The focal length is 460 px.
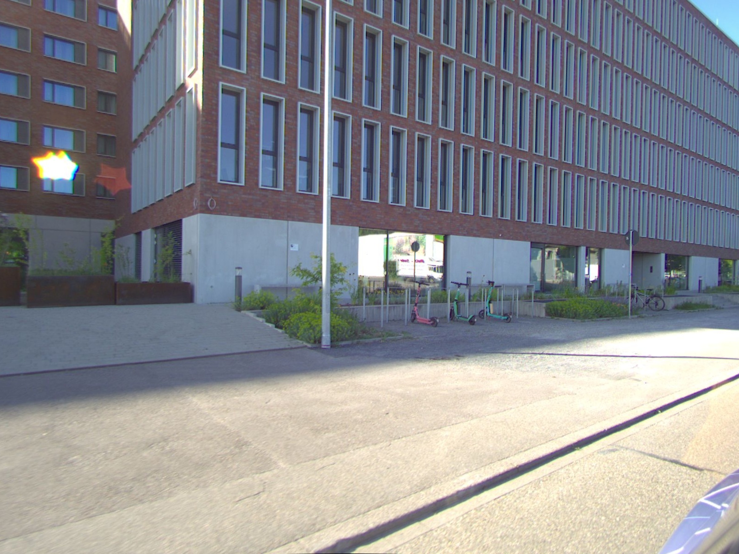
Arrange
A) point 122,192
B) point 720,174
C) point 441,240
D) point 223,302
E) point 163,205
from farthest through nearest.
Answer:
point 720,174 > point 122,192 > point 441,240 > point 163,205 > point 223,302

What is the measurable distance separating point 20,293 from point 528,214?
20857 millimetres

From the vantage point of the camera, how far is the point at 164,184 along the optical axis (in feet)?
55.3

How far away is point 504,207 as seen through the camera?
22.6m

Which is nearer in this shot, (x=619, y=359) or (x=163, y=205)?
(x=619, y=359)

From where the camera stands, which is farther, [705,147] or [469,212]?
[705,147]

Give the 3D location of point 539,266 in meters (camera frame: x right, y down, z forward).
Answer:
(8.74, -0.53, 24.15)

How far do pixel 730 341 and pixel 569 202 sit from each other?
1518 centimetres

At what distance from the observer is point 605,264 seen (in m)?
28.3

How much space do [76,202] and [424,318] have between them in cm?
2976

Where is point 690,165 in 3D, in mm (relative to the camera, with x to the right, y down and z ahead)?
(23885, -7981, 35387)

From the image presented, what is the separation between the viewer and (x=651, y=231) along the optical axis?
31.4 metres

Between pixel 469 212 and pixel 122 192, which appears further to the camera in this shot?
pixel 122 192

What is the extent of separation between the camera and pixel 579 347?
9809mm

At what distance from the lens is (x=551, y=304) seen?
54.1 feet

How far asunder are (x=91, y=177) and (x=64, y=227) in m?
3.94

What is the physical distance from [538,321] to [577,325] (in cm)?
131

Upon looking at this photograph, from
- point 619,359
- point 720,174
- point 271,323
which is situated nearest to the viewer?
point 619,359

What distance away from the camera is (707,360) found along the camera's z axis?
8836mm

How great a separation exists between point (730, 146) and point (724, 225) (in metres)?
6.56

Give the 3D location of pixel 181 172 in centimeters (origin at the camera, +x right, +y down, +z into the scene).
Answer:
(-617, -330, 1471)

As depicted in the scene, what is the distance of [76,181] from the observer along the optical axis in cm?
3155

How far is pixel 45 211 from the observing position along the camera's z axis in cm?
3038
